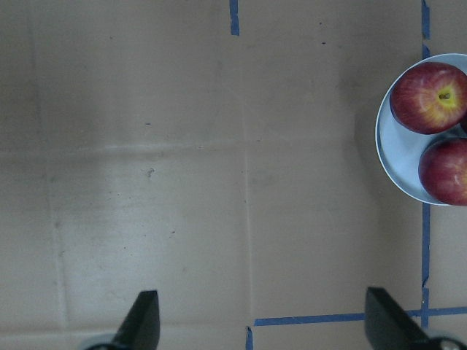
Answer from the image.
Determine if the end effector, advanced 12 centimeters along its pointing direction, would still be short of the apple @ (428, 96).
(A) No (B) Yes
(B) Yes
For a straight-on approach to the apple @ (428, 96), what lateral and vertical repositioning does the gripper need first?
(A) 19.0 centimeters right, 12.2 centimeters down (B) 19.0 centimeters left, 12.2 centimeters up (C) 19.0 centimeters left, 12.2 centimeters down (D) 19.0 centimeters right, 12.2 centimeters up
(D) 19.0 centimeters right, 12.2 centimeters up
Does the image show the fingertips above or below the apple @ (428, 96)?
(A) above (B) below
(B) below
